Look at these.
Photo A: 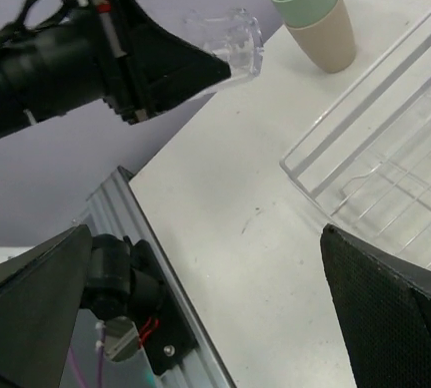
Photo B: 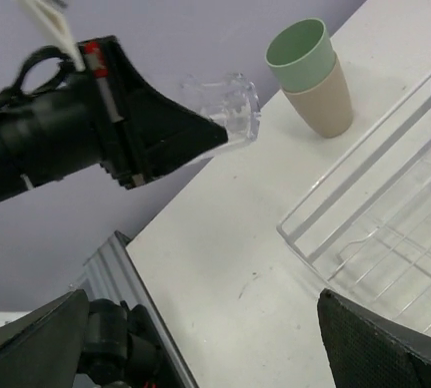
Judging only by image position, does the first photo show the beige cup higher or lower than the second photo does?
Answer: higher
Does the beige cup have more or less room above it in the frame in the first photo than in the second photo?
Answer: less
